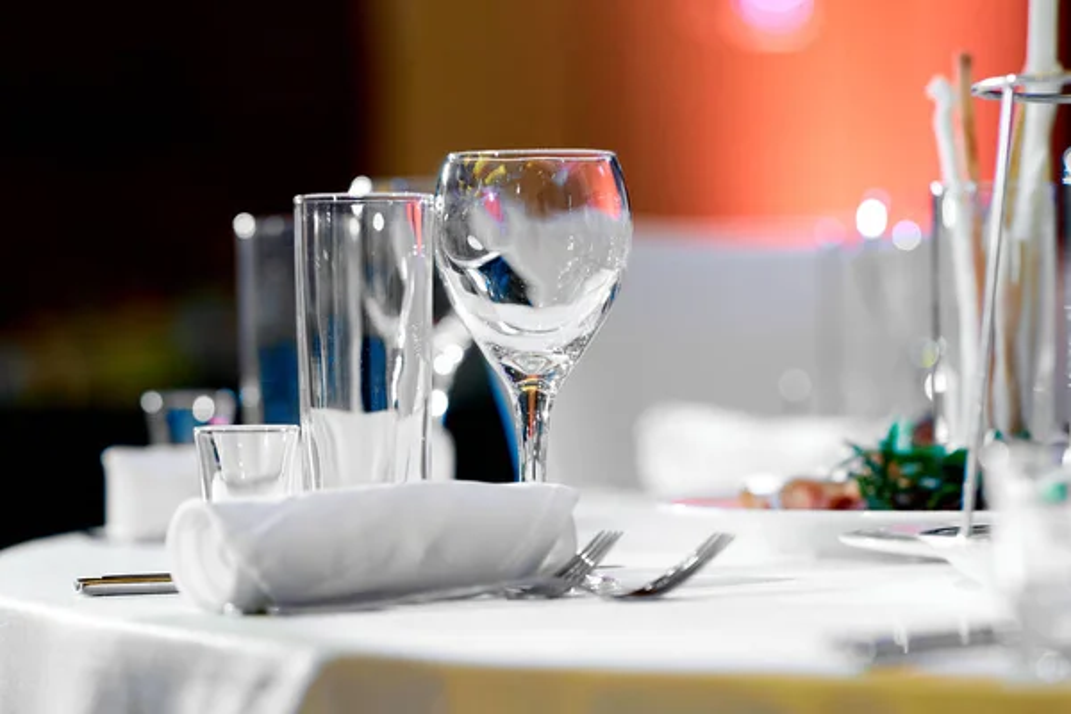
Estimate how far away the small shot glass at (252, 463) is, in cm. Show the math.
Edges: (198, 463), (295, 463)
Actual span ≈ 4.2 cm
Span in pixels = 295 - 198 = 97 px
Focal length ≈ 3700 px
Distance = focal length · actual span / span in pixels = 3700 · 4.2 / 97 = 160.2 cm
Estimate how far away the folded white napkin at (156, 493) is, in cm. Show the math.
Edges: (104, 492), (200, 492)
Actual span ≈ 4.8 cm
Span in pixels = 200 - 104 = 96 px
Distance = focal length · actual span / span in pixels = 3700 · 4.8 / 96 = 185.0 cm
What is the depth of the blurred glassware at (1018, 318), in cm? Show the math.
Edges: (963, 183), (961, 446)
Actual span ≈ 12.6 cm
Span in pixels = √((963 - 961)² + (446 - 183)²) = 263 px
Distance = focal length · actual span / span in pixels = 3700 · 12.6 / 263 = 177.3 cm
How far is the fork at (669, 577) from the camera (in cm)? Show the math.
Edges: (579, 586), (734, 539)
Actual span ≈ 6.7 cm
Span in pixels = √((734 - 579)² + (586 - 539)²) = 162 px
Distance = focal length · actual span / span in pixels = 3700 · 6.7 / 162 = 153.0 cm
